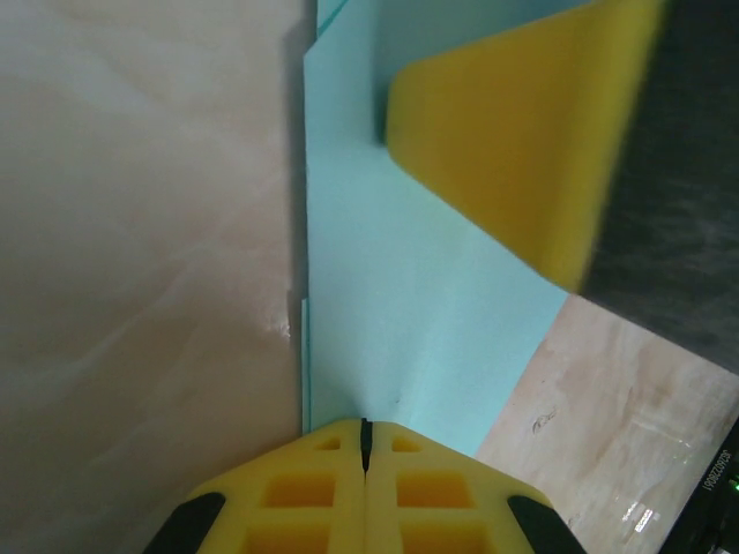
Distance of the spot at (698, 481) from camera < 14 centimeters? nope
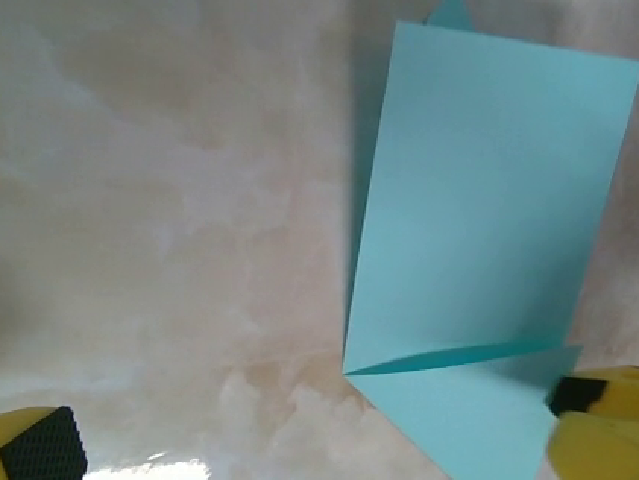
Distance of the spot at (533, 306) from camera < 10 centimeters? nope
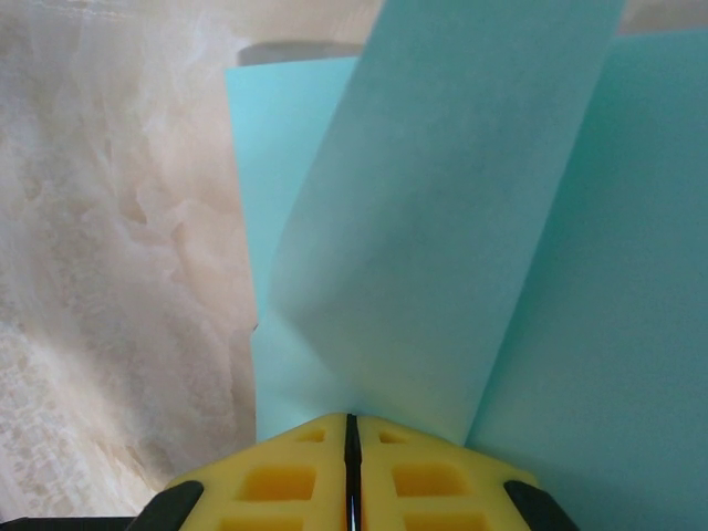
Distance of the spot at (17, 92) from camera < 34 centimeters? yep
